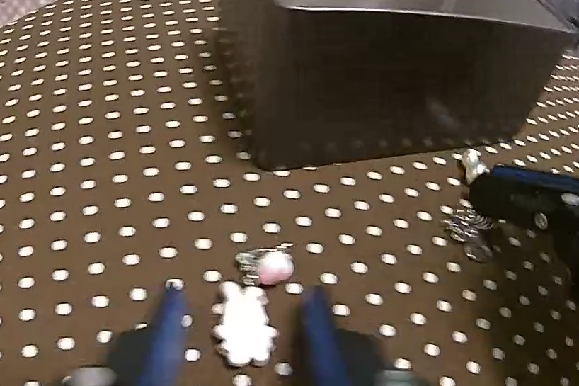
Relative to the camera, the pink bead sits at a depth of 13.2 cm.
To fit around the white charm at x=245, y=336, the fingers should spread 1.7 cm.
